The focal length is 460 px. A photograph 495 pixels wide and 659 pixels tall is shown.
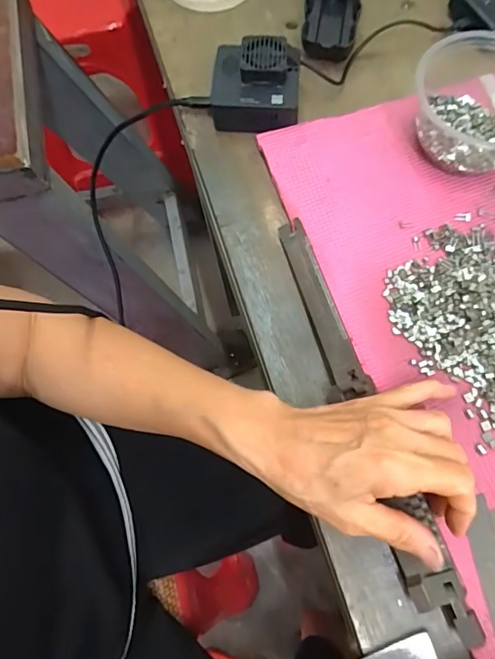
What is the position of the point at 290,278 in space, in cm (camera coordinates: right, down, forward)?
(3.7, -4.2, 37.5)

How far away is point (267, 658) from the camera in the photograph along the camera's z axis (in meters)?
0.887

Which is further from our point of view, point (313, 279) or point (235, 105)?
point (235, 105)

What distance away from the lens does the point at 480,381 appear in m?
0.324

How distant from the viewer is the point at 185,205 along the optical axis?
1143 mm

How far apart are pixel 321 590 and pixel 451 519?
73.1 centimetres

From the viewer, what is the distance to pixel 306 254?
0.362 m

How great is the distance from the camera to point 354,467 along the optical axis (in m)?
0.256

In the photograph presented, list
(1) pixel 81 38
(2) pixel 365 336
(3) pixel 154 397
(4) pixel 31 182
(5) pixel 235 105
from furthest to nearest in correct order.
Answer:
(1) pixel 81 38
(4) pixel 31 182
(5) pixel 235 105
(2) pixel 365 336
(3) pixel 154 397

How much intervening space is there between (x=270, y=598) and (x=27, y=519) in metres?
0.747

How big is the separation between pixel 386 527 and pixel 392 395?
0.082 metres

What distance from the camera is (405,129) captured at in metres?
0.396

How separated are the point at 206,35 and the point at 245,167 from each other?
0.154 m

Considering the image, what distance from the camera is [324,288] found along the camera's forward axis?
0.346 m

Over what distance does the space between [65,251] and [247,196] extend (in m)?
0.340

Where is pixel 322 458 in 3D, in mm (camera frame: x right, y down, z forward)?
(45, 76, 263)

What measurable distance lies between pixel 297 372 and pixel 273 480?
0.100m

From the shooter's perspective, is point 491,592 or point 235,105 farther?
point 235,105

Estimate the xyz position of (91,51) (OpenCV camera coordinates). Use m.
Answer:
(-0.288, -0.523, 0.878)

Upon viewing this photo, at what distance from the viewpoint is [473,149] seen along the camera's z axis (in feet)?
1.197

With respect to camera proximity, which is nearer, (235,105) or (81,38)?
(235,105)

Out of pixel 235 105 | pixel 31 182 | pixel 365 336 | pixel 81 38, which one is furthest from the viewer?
pixel 81 38

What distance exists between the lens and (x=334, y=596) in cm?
87.5
